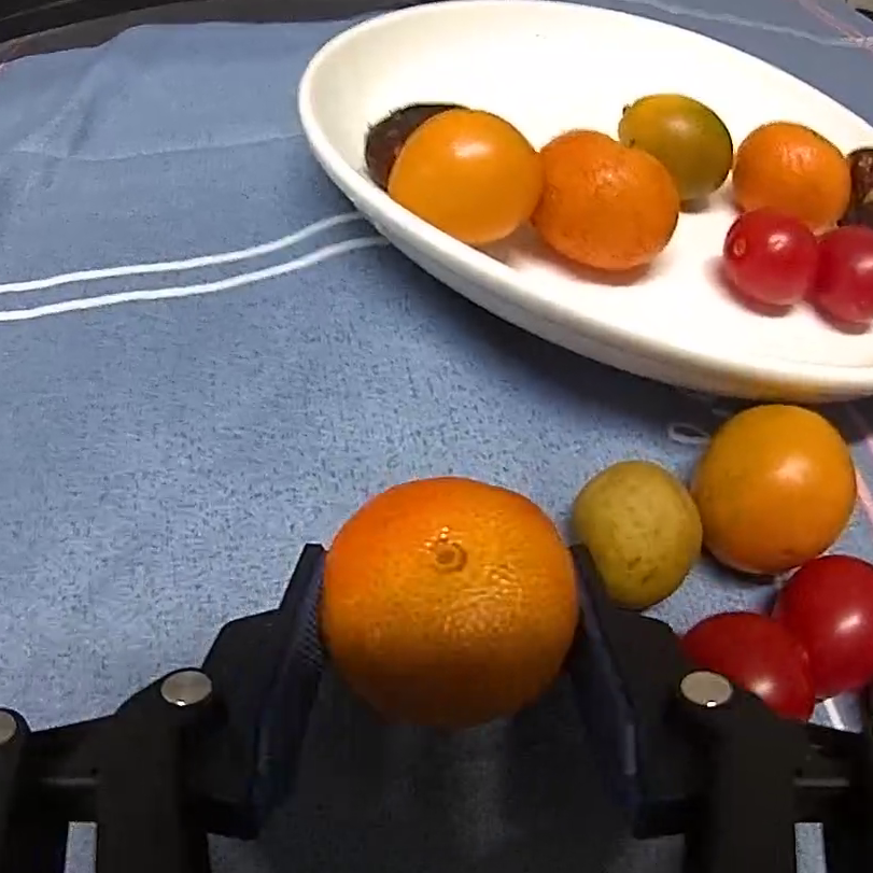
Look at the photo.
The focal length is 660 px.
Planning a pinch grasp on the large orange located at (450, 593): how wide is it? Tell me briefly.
Something like 40 millimeters.
